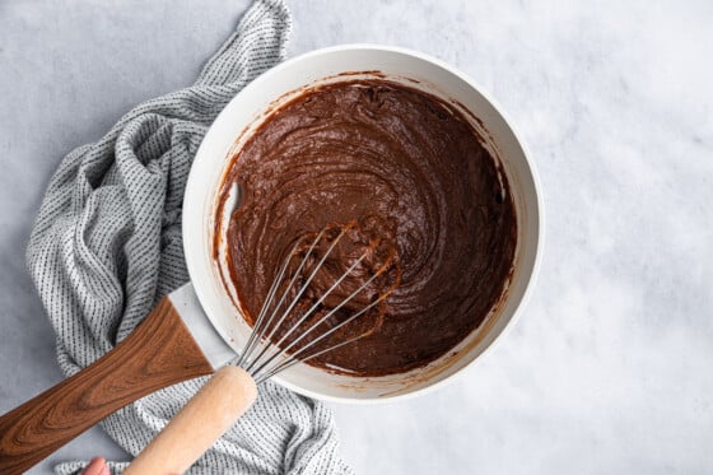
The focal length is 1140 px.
Question: How far from the camera would you say the wooden whisk handle at (197, 424) is? Give it in cm.
Answer: 59.3

Question: What's the depth to pixel (630, 190)? Give it in cm.
Answer: 77.9

Question: Depth reading at pixel (376, 84)? Give it in cm.
Answer: 70.8

Question: Range to pixel (448, 282)? Give it in cm.
Answer: 72.2

